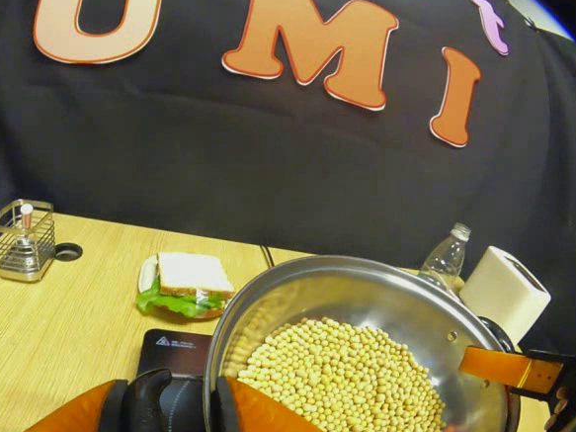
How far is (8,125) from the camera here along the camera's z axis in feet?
1.55

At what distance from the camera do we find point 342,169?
2.301 feet

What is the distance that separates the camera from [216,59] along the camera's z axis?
0.54 meters

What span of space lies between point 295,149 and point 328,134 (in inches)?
3.22

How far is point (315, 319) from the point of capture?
0.23 meters

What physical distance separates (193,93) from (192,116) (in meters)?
0.05

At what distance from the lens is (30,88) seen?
18.03 inches

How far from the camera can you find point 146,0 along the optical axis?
0.46 m

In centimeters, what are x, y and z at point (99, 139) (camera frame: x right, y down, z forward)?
(-37.1, -18.9, 54.8)

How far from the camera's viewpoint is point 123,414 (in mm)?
81

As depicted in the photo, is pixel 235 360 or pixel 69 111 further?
pixel 69 111

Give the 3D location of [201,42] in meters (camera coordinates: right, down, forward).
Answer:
(-0.130, -0.389, 0.519)

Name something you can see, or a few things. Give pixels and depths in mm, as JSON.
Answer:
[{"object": "cooktop", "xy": [174, 352], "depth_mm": 271}, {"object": "sandwich", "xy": [186, 285], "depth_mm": 381}, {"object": "pot", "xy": [362, 364], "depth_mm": 206}]

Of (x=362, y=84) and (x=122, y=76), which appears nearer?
(x=122, y=76)

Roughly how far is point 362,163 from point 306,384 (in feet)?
1.99

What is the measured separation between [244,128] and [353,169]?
0.863 feet

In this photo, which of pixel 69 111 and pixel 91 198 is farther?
pixel 91 198

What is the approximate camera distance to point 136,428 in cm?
7.6
